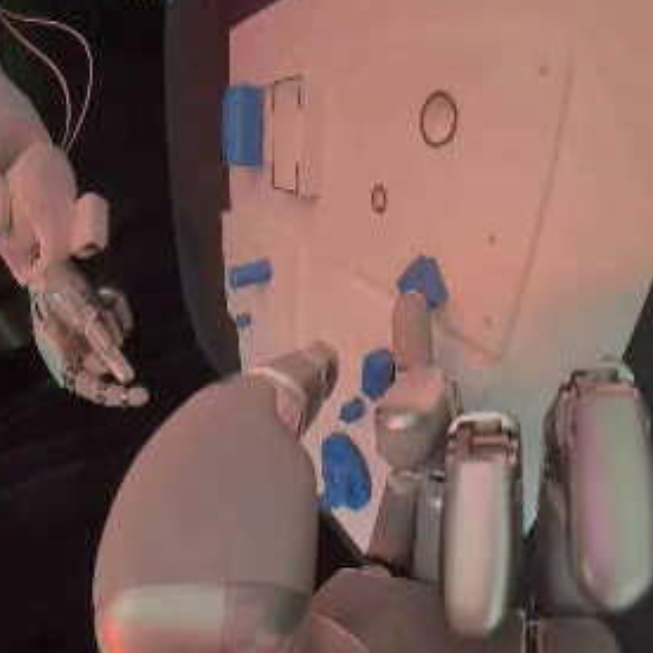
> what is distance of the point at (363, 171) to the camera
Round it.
18 centimeters.
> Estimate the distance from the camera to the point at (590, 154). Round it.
9 centimeters.
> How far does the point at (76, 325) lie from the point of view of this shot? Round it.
28 centimeters.
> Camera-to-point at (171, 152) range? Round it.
51 centimeters.
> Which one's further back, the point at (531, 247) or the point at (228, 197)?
The point at (228, 197).
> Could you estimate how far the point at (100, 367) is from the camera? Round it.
31 centimeters.
